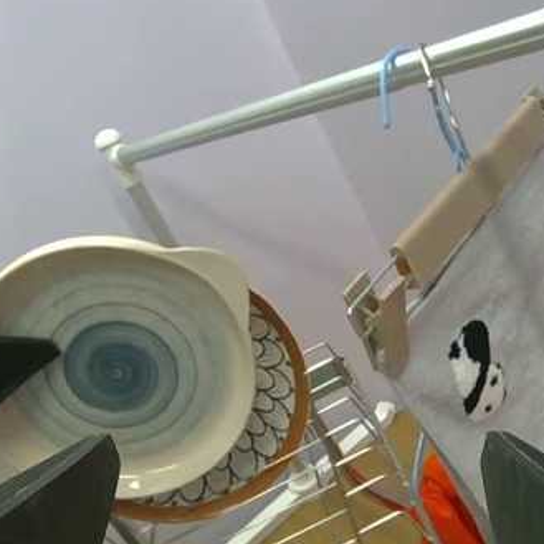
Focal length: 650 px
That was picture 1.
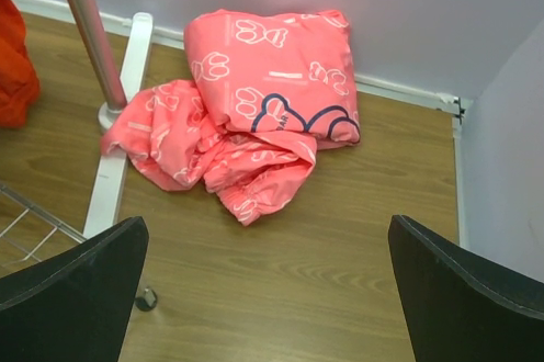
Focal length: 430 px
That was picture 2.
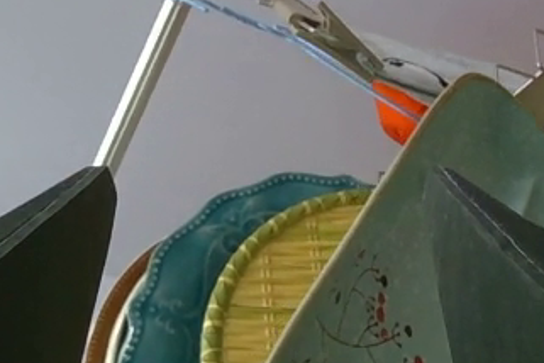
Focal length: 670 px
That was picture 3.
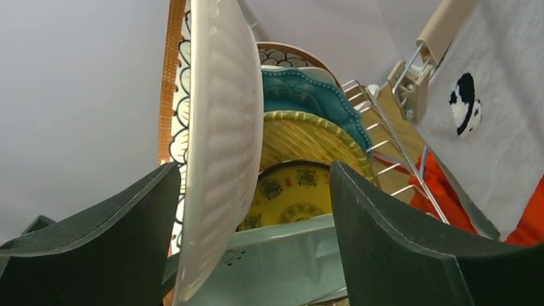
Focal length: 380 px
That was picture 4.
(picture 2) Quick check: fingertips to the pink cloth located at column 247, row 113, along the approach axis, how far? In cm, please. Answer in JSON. {"estimate_cm": 30.6}
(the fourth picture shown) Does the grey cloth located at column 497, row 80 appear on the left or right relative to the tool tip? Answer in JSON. {"estimate": "right"}
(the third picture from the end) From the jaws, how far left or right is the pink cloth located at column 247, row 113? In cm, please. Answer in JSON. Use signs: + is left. {"left_cm": 3.4}
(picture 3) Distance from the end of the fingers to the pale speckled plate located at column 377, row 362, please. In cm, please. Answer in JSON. {"estimate_cm": 10.5}
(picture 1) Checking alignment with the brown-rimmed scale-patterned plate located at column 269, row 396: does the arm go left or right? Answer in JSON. {"estimate": "left"}
